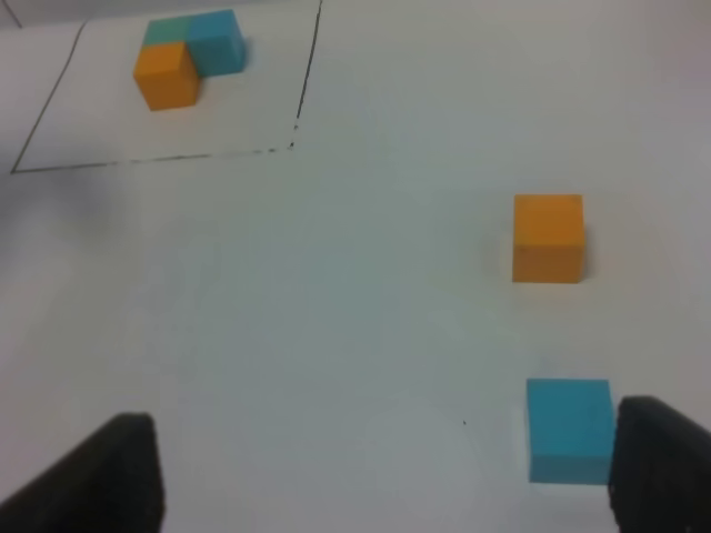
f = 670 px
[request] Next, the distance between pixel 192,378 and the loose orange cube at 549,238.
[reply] 21.8 cm
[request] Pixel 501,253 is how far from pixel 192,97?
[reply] 27.8 cm
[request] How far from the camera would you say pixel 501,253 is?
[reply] 41.9 cm
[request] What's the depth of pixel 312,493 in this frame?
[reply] 34.3 cm
